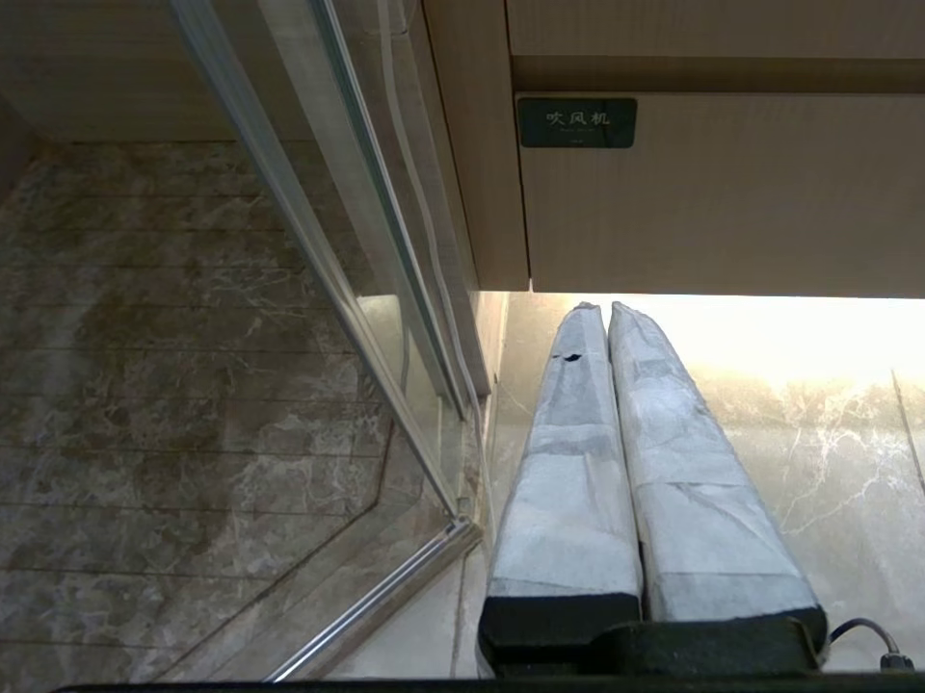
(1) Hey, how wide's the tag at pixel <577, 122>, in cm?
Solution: 4.3 cm
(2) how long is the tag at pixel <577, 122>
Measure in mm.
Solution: 96 mm
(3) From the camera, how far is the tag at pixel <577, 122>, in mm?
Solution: 510 mm
